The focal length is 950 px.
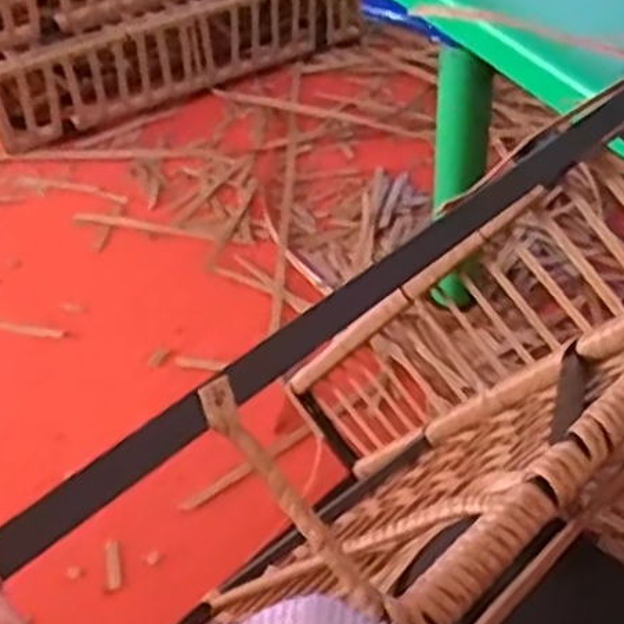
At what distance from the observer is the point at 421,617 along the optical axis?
0.36 meters

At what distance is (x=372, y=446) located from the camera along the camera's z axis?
1.03m

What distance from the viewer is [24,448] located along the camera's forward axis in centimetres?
114.4

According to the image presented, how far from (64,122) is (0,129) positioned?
0.09m

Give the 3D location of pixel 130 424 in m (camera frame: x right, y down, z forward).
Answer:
(-0.209, 0.132, 1.149)

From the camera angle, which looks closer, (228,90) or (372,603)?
(372,603)

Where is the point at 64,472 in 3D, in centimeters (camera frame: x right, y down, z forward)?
(-27.6, 18.1, 111.3)

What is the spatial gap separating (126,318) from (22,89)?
1.424ft

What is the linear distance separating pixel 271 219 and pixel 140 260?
190 millimetres

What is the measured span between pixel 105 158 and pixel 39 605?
74.9cm

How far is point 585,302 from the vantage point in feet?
3.93

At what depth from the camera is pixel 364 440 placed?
1035 mm

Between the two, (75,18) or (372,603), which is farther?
(75,18)

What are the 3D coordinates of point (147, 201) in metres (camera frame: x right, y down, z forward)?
(-0.238, -0.162, 1.440)

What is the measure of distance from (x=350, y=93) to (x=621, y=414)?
1.25 metres

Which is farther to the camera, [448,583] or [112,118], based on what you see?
[112,118]

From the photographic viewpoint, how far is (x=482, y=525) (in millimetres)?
384

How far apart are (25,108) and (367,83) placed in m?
0.54

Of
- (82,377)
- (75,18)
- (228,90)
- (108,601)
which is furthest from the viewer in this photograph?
(228,90)

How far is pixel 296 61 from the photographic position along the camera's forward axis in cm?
166.0

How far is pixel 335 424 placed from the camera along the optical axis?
1.06 m

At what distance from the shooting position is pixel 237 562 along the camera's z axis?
1.02 metres

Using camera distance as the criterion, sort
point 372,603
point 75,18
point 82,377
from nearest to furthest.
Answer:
point 372,603 → point 82,377 → point 75,18
